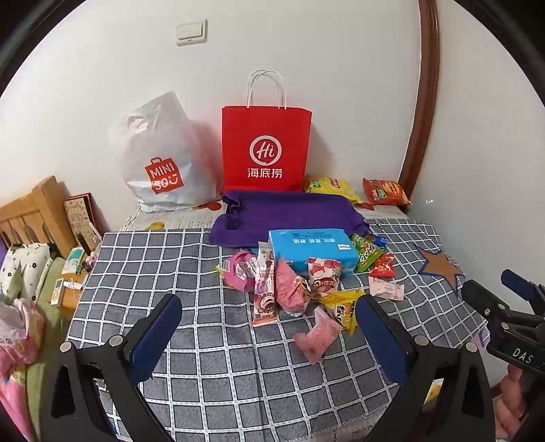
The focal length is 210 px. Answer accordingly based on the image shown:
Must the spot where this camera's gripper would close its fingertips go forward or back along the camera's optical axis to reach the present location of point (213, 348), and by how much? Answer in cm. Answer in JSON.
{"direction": "forward", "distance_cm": 12.0}

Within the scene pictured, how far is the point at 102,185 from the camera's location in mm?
586

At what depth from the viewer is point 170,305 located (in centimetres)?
8.9

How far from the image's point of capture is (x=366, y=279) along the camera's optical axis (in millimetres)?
371

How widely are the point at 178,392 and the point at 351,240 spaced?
39.9 cm

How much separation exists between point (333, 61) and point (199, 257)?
2.158ft

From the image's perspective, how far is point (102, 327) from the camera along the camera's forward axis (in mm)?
232

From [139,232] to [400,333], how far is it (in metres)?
0.502

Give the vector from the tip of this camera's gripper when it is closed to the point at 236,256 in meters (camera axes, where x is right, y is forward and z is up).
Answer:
(-0.048, 0.185, 0.004)

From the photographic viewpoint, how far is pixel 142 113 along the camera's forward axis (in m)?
0.339

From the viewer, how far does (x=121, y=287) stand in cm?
31.0

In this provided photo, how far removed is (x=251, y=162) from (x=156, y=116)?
277 mm

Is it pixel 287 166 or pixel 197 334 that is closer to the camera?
pixel 197 334

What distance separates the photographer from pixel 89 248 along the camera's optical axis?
24.03 inches

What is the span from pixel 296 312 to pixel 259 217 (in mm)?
289

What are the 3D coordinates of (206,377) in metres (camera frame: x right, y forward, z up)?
(-0.080, 0.217, -0.183)

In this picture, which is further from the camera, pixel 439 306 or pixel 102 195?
pixel 102 195

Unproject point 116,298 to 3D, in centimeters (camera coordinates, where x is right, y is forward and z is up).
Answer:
(-27.0, 28.7, -11.1)

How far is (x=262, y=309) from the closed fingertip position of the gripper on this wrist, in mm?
174

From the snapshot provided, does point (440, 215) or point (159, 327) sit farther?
point (440, 215)

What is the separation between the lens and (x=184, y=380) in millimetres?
209

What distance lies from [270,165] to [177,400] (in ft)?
1.812

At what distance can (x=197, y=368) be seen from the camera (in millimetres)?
226

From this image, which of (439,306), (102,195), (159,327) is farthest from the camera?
(102,195)

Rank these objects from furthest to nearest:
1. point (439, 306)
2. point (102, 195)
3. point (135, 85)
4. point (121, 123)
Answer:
point (102, 195) > point (135, 85) > point (121, 123) > point (439, 306)

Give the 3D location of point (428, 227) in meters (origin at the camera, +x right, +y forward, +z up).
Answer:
(0.543, 0.560, 0.030)

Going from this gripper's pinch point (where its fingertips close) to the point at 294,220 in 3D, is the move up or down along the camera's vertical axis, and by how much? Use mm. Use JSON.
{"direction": "up", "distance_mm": 73}
